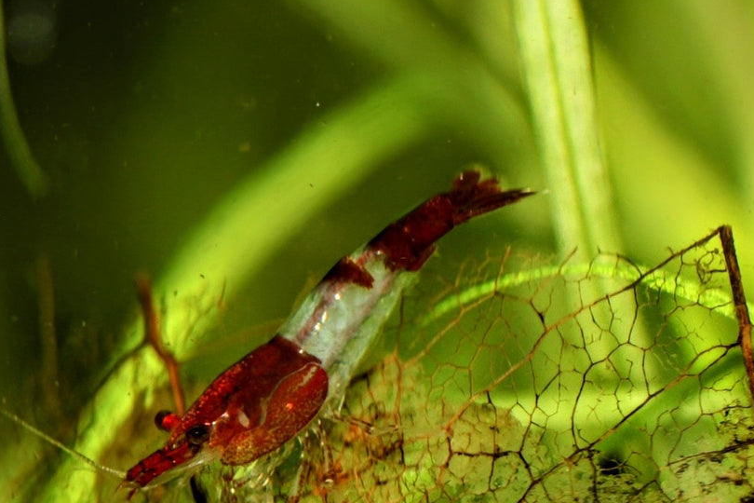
Work out how far the red rili shrimp near [315, 344] is from the surface at [503, 223]. Give it in metres. Answer: Around 0.011m
What is the depth value of the red rili shrimp near [315, 344] (metres)? Answer: Around 0.084m
At what distance from the camera does the surface at [503, 223] appear (metres)? Answer: Around 0.086m
From this vantage point, how far off is the surface at [181, 360] (metres)? Answer: Around 0.086m
Estimate the camera's range to the surface at [406, 230]. Give it in metres. Answer: Around 0.084m
From this vantage point, how far off is the surface at [509, 430] (metres)? Answer: Around 0.080m
Compute the norm of the vector from the surface at [181, 360] to the surface at [509, 430]. Give it in metres. Answer: Around 0.017m
